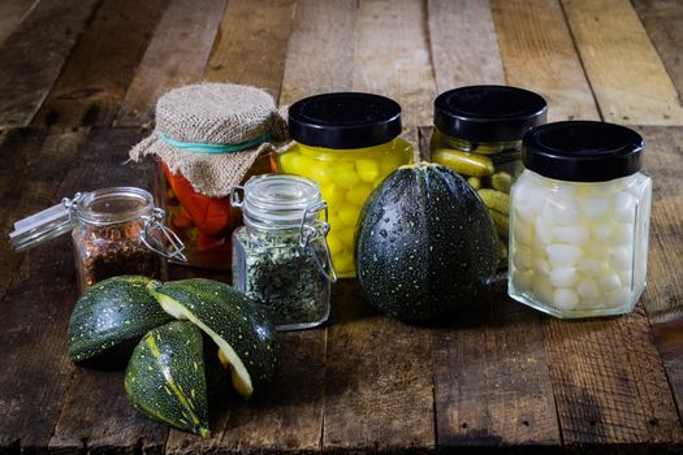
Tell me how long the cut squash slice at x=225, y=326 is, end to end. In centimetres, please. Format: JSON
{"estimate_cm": 8.8}

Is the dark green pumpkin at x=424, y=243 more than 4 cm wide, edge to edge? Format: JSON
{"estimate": true}

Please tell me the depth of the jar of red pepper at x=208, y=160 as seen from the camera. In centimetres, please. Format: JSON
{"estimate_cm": 121.2}

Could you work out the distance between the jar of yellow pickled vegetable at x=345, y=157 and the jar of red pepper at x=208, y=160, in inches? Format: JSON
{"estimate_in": 3.6}

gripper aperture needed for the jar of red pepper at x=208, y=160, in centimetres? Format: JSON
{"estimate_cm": 9.0}

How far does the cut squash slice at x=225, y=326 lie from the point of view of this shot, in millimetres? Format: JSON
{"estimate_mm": 1072}

